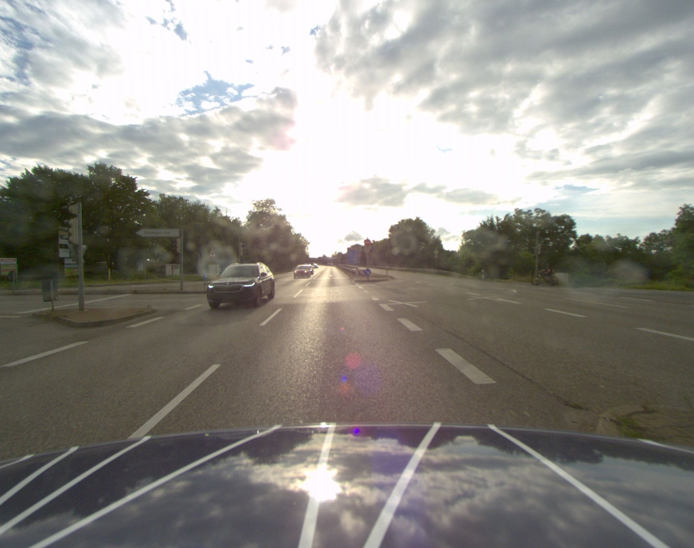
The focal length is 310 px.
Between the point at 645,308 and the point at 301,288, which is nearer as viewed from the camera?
the point at 645,308

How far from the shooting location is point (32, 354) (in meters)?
6.15

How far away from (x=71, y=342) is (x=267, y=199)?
65.6m

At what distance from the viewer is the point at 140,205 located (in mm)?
35227

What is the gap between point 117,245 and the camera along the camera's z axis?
33.5 meters

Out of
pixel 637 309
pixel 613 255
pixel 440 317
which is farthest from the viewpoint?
pixel 613 255

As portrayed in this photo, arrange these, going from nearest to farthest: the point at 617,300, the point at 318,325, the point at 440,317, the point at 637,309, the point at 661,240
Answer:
the point at 318,325, the point at 440,317, the point at 637,309, the point at 617,300, the point at 661,240

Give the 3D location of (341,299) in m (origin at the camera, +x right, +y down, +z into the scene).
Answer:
(-0.32, 1.17, 14.11)

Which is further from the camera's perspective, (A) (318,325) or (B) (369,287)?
(B) (369,287)

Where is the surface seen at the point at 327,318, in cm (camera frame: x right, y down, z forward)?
(-62, 135, 948)

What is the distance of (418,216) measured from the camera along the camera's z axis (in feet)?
243

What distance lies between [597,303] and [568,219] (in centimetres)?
4425

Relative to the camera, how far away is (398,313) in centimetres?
1009

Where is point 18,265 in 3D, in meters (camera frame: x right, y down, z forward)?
(-28.44, -0.75, 25.32)

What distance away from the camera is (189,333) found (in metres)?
7.61

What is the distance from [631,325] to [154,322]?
13588 millimetres

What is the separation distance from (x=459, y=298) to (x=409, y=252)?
5463 centimetres

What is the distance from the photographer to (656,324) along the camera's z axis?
29.2ft

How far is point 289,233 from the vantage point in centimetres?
7649

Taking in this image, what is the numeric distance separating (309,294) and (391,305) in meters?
6.08

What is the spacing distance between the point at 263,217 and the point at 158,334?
199 feet

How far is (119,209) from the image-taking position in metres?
35.1

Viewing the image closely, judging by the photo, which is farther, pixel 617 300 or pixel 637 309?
pixel 617 300
